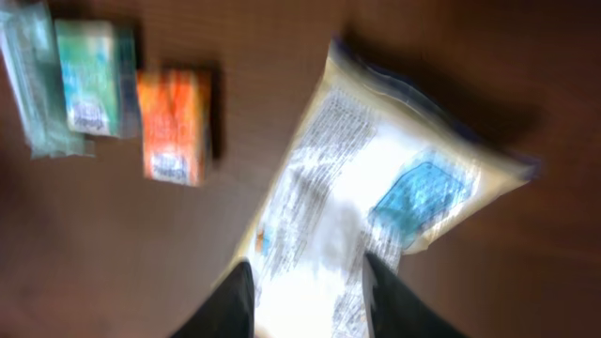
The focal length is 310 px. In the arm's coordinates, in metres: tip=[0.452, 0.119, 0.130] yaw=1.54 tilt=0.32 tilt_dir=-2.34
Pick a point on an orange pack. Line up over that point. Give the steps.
Orange pack: pixel (174, 90)
Going straight down, the gripper lands at: (336, 191)
Gap right in the picture: about -0.116 m
Gap up in the picture: about 0.060 m
Picture right, in the arm's axes = (cos(yaw), sin(yaw)) = (cos(1.54), sin(1.54)) = (0.031, 1.000)
Picture up, in the arm's axes = (-sin(yaw), cos(yaw)) = (-1.000, 0.031)
Move = gap right * picture right + gap up * picture up = -0.116 * (0.031, 1.000) + 0.060 * (-1.000, 0.031) = (-0.064, -0.114) m
Goal = tip + move = (0.452, 0.119) + (-0.064, -0.114) = (0.388, 0.005) m
Length of the move = sqrt((-0.064)^2 + (-0.114)^2) = 0.131 m
Already lined up (within 0.02 m)? 0.131 >= 0.02, so no
